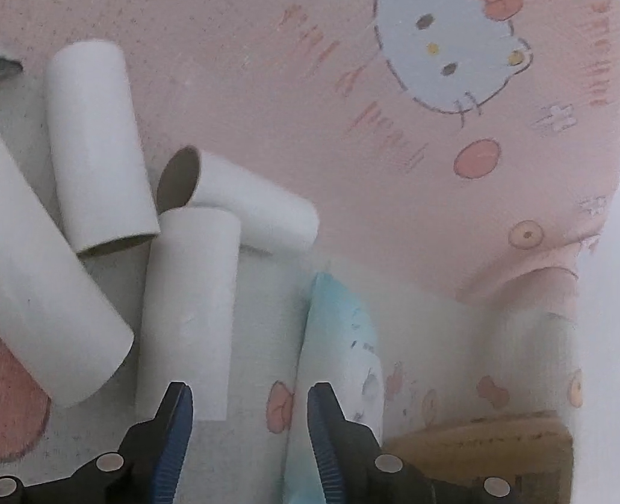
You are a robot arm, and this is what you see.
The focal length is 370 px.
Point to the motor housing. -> I can't find the motor housing in this picture.
